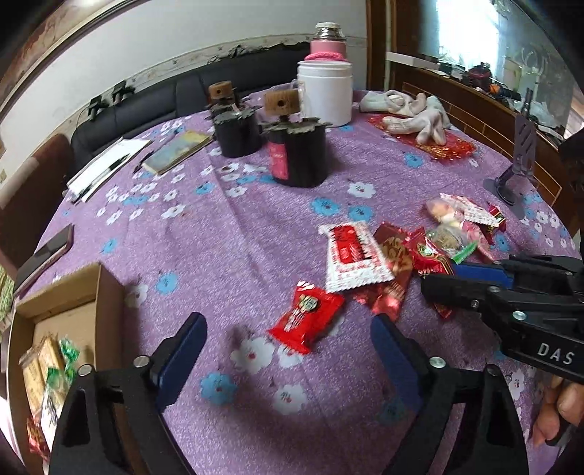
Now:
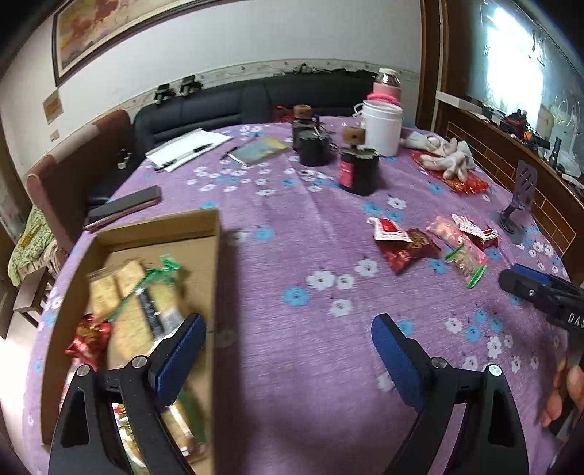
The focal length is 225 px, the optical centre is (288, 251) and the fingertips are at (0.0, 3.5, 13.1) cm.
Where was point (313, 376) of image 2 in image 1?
out of view
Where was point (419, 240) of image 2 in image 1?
[405, 253]
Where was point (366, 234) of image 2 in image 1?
[319, 255]
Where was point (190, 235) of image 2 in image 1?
[85, 299]
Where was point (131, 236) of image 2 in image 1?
[40, 308]
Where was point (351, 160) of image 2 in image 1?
[282, 139]
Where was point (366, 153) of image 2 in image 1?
[304, 125]
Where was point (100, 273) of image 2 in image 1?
[28, 356]
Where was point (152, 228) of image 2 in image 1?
[48, 298]
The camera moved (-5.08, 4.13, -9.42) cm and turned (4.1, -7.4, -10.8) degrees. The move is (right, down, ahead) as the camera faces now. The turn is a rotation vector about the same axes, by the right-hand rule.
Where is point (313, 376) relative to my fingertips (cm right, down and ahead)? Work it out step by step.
In image 1: out of view, so can't triangulate
Estimated depth ≈ 15.5 cm
Right of the camera ≈ 2.0 cm
Down from the camera ≈ 9.7 cm
Offset = (right, down, depth) − fingertips = (2.0, 9.7, 15.5) − (0.0, 3.5, 13.1) = (2.0, 6.2, 2.4) cm
Between the fingers? no
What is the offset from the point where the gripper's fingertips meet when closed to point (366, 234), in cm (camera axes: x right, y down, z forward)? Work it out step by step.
In image 1: (319, 255)
Lens distortion: small
Corrected for the turn = (319, 255) rotated by (-4.1, 7.4, 10.8) degrees = (346, 280)
Parallax in y = 280 − 234 = 46 px
Pixels from centre = 280 − 251 = 29 px
Depth = (focal length × move down − pixels from centre × move ahead) / parallax = (225 × 4.13 − 29 × (-9.42)) / 46 = (929.25 − (-273.18)) / 46 = 1202.43 / 46 = 26.1 cm
Right of the camera ≈ 9.5 cm
Down from the camera ≈ -2.1 cm
Offset = (right, down, depth) − fingertips = (9.5, -2.1, 26.1) − (0.0, 3.5, 13.1) = (9.5, -5.6, 13.0) cm
Between the fingers? no
